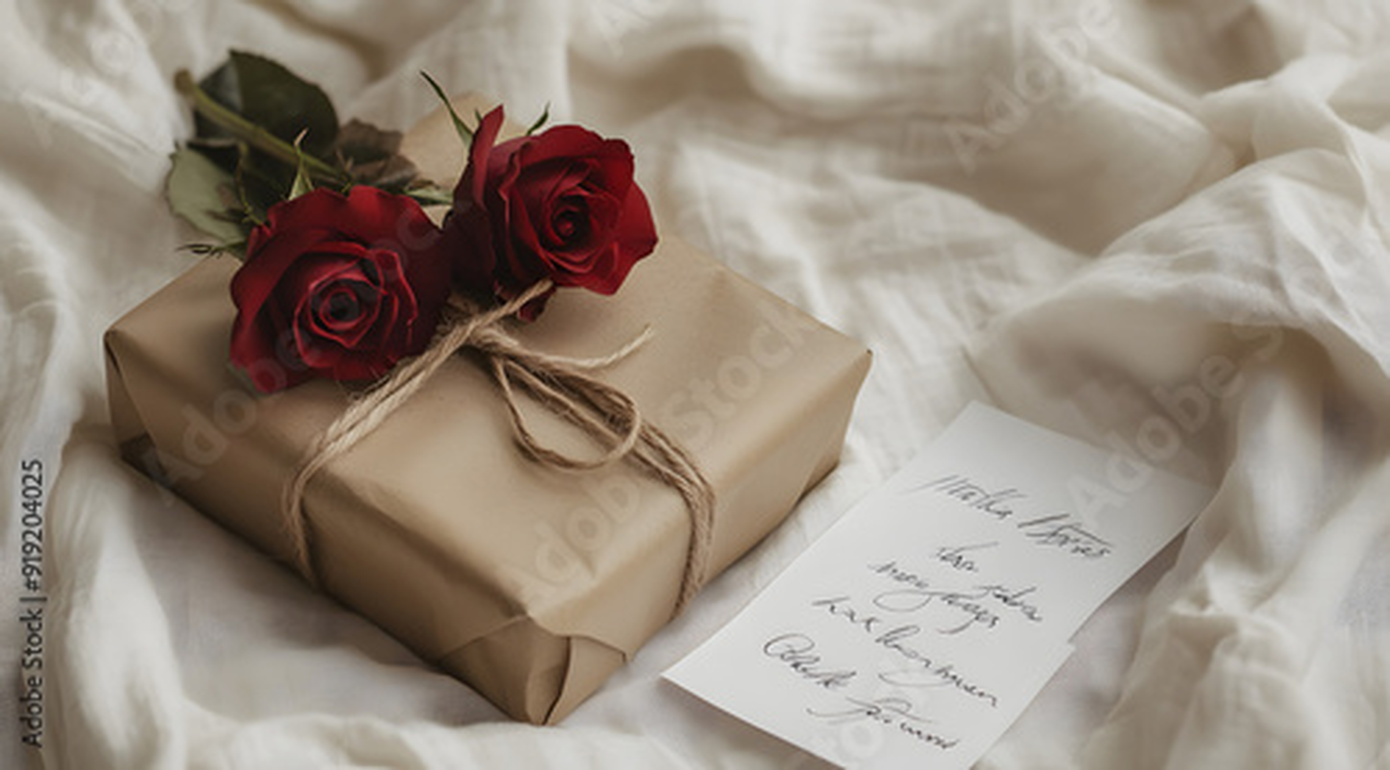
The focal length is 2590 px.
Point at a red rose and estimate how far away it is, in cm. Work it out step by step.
Position in the image: (337, 287)
Opposite edges: (232, 354), (435, 229)
Size in pixels = √((435 − 232)² + (354 − 229)²) = 238 px
Physical size ≈ 6.5 cm
Distance from the camera = focal length × physical size ÷ size in pixels = 2590 × 6.5 ÷ 238 = 70.7 cm
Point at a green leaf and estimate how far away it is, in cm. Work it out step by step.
Position in the image: (273, 101)
Opposite edges: (212, 73), (334, 132)
Size in pixels = √((334 − 212)² + (132 − 73)²) = 136 px
Physical size ≈ 4.5 cm
Distance from the camera = focal length × physical size ÷ size in pixels = 2590 × 4.5 ÷ 136 = 85.7 cm
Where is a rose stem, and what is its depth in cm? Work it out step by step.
Position in the image: (251, 132)
Opposite edges: (176, 84), (346, 182)
Size in pixels = √((346 − 176)² + (182 − 84)²) = 196 px
Physical size ≈ 6.3 cm
Distance from the camera = focal length × physical size ÷ size in pixels = 2590 × 6.3 ÷ 196 = 83.2 cm
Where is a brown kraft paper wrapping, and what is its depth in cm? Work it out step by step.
Position in the image: (468, 479)
Opposite edges: (134, 462), (835, 462)
Size in pixels = 835 − 134 = 701 px
Physical size ≈ 19.4 cm
Distance from the camera = focal length × physical size ÷ size in pixels = 2590 × 19.4 ÷ 701 = 71.7 cm
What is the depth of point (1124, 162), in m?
0.86
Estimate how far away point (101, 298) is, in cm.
80.8
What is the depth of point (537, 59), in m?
0.87
